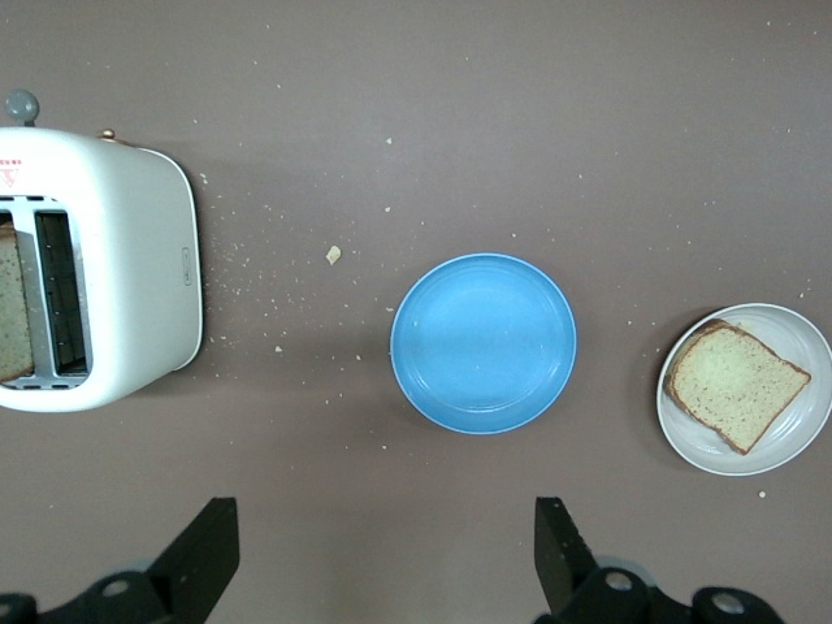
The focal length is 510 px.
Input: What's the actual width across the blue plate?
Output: 8 in
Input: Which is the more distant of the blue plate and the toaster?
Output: the blue plate
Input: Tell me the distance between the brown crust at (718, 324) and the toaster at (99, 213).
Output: 23 in
